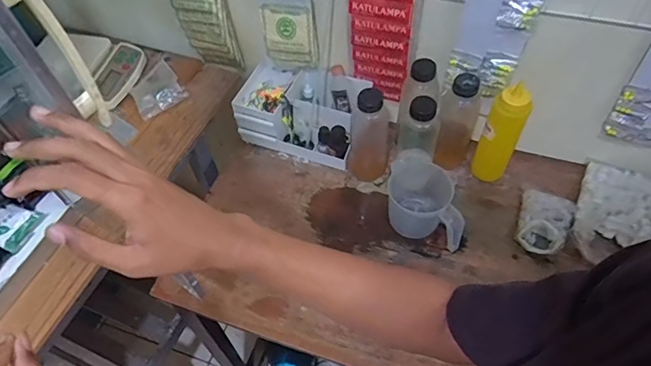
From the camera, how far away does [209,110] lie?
901mm

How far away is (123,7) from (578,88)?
0.853 metres

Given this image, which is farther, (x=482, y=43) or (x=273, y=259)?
(x=482, y=43)

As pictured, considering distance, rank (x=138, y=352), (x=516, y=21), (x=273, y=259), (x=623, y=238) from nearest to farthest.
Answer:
(x=273, y=259) → (x=516, y=21) → (x=623, y=238) → (x=138, y=352)

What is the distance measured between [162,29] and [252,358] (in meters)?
0.837

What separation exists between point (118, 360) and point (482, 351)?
96.6cm

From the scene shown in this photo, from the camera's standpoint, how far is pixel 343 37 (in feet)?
2.772

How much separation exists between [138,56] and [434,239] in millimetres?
669

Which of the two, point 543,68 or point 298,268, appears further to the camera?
point 543,68

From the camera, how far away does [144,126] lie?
0.852 meters

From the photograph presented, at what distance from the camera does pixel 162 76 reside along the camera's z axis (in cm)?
91.8

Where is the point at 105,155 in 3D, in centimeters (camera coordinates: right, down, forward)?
(-15.4, -1.9, 32.9)

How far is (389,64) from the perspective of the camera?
2.751 feet

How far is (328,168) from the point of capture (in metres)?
0.909

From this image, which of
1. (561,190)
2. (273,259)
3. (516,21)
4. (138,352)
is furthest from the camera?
(138,352)

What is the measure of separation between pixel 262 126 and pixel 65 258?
15.81 inches

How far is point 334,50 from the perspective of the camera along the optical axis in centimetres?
87.5

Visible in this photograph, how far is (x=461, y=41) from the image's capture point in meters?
0.762

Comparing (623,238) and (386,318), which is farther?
(623,238)

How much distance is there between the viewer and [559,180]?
86.7 cm

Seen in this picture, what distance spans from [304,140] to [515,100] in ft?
1.249

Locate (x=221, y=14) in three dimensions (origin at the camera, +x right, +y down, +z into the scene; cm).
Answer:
(-18.5, -29.6, 85.8)

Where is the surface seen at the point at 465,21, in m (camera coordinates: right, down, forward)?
(0.208, -0.238, 0.737)
